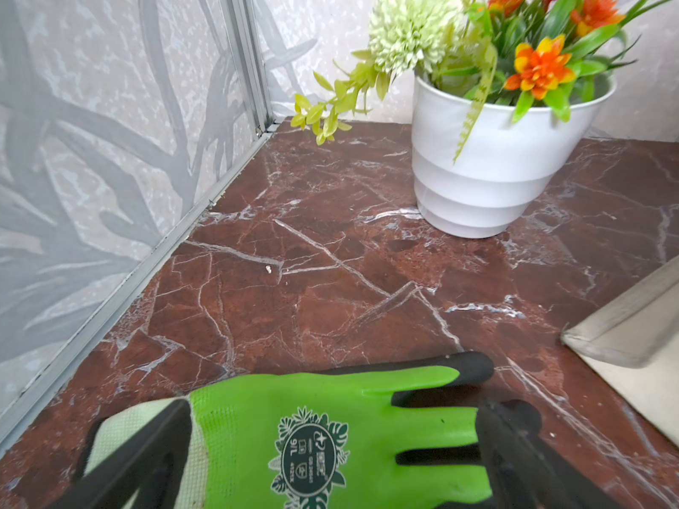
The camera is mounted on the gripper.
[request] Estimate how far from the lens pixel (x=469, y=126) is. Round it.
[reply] Around 6 in
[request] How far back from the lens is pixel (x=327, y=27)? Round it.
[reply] Around 16 in
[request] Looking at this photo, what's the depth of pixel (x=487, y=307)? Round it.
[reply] Around 9 in
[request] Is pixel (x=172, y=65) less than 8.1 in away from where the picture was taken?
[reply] No
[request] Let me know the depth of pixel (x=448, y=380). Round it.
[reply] Around 6 in
